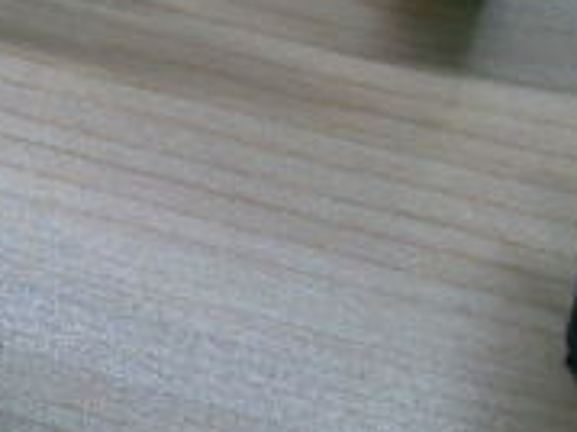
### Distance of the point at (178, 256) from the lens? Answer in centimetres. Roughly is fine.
10 cm

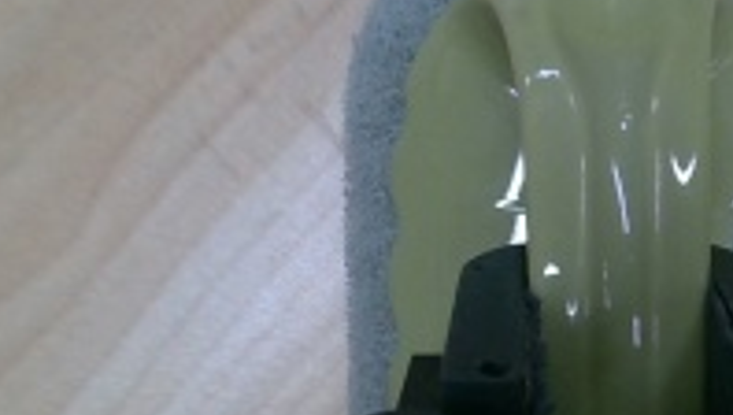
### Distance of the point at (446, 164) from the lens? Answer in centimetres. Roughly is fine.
11 cm

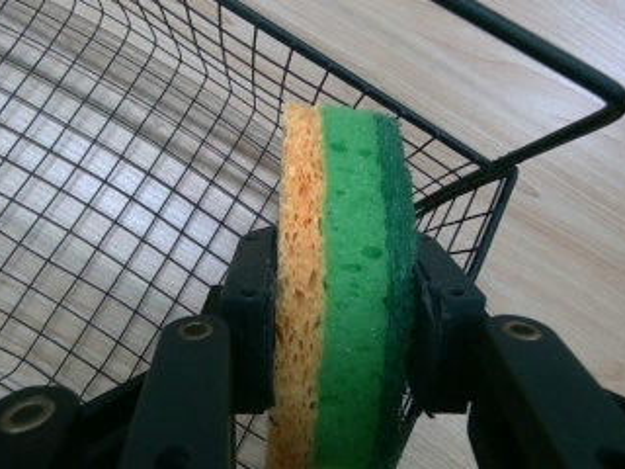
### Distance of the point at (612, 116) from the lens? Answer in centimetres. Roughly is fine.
9 cm

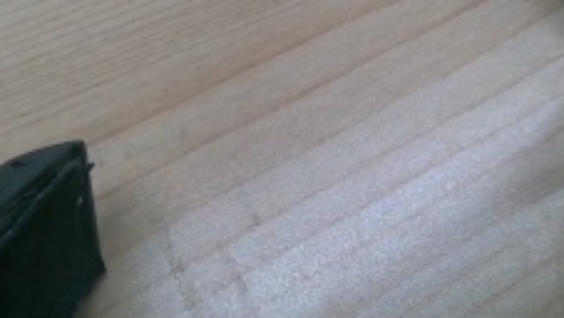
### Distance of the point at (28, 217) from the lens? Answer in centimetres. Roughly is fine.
7 cm

